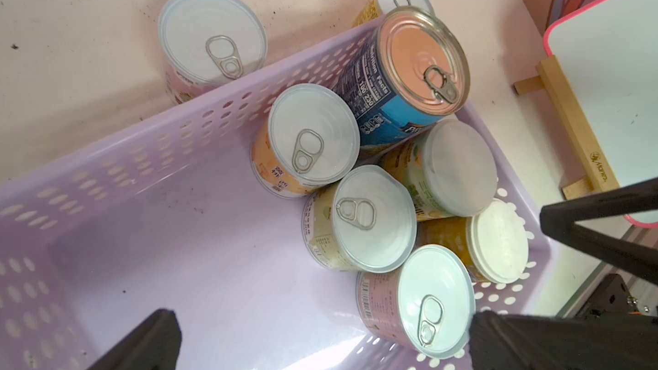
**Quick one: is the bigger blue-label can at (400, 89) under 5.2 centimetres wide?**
no

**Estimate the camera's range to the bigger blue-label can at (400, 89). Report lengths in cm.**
21.3 centimetres

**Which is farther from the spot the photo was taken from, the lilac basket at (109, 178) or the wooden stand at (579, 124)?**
the wooden stand

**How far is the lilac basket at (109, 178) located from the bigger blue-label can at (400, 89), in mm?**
191 millimetres

